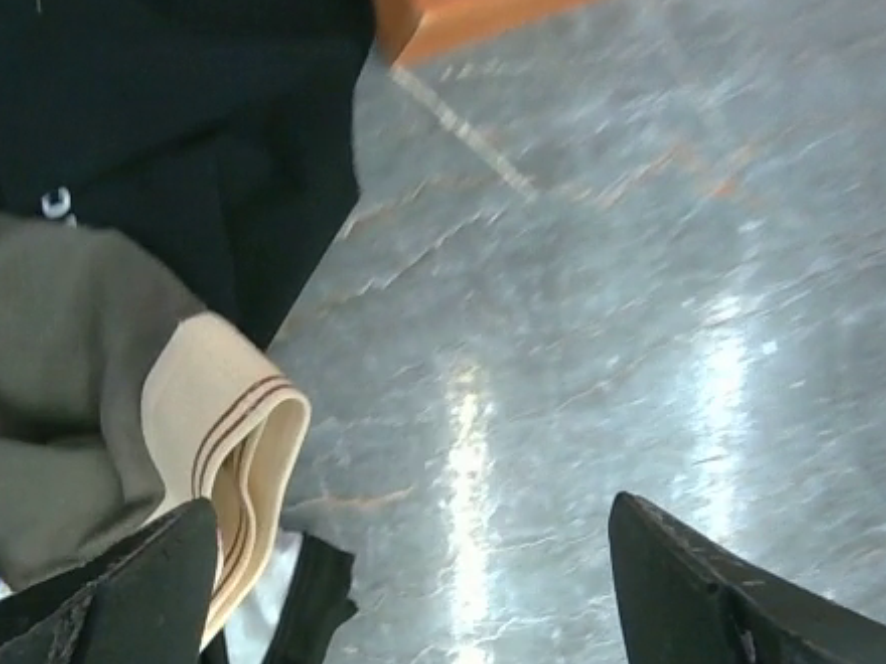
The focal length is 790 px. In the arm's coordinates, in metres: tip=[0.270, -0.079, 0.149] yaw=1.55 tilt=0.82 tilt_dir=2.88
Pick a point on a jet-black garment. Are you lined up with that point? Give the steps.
Jet-black garment: at (148, 83)
Spot straight below the gripper: (322, 439)
Offset right in the picture ≈ -0.052 m
Offset up in the picture ≈ 0.107 m
Picture right, in the arm's axes = (cos(yaw), sin(yaw)) = (cos(1.55), sin(1.55)) = (0.021, 1.000)
Picture up, in the arm's axes = (-sin(yaw), cos(yaw)) = (-1.000, 0.021)
Move = offset right * picture right + offset up * picture up = -0.052 * (0.021, 1.000) + 0.107 * (-1.000, 0.021) = (-0.108, -0.050) m
Target = tip + move = (0.270, -0.079) + (-0.108, -0.050) = (0.162, -0.129) m
Length of the move = sqrt((-0.108)^2 + (-0.050)^2) = 0.119 m
Lined up (within 0.02 m)? 0.119 >= 0.02, so no
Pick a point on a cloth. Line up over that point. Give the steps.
Cloth: at (57, 393)
Spot straight below the gripper: (322, 439)
Offset right in the picture ≈ -0.081 m
Offset up in the picture ≈ 0.020 m
Picture right, in the arm's axes = (cos(yaw), sin(yaw)) = (cos(1.55), sin(1.55)) = (0.021, 1.000)
Picture up, in the arm's axes = (-sin(yaw), cos(yaw)) = (-1.000, 0.021)
Move = offset right * picture right + offset up * picture up = -0.081 * (0.021, 1.000) + 0.020 * (-1.000, 0.021) = (-0.022, -0.081) m
Target = tip + move = (0.270, -0.079) + (-0.022, -0.081) = (0.248, -0.160) m
Length of the move = sqrt((-0.022)^2 + (-0.081)^2) = 0.084 m
Already lined up (within 0.02 m)? 0.084 >= 0.02, so no
